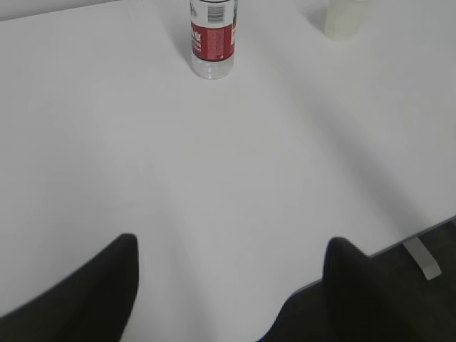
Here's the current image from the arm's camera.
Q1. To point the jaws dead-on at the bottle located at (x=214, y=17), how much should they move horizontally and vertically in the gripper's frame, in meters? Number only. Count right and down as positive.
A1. [-0.021, -0.080]

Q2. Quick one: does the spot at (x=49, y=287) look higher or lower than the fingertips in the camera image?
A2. lower

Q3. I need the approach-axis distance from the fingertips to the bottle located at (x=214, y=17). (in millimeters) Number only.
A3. 370

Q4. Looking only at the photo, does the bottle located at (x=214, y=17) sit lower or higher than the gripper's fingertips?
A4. higher

